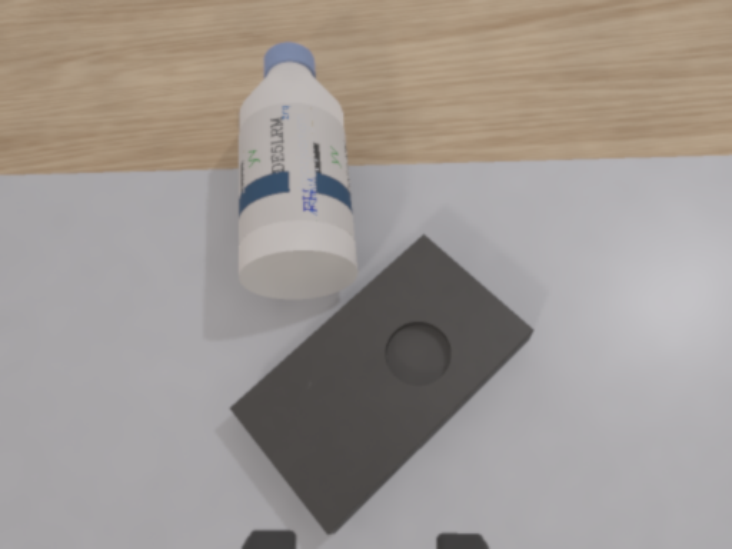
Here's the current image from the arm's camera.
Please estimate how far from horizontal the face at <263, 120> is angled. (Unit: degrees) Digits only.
17
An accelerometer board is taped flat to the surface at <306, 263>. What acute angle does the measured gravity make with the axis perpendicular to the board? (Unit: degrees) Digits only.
90
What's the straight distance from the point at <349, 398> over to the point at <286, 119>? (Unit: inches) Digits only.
5
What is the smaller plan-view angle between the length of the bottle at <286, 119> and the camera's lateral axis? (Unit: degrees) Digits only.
85
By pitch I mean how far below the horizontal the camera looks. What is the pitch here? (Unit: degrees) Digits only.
65
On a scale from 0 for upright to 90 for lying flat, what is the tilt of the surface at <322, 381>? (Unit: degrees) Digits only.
90
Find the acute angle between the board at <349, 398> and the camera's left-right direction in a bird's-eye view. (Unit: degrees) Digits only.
42
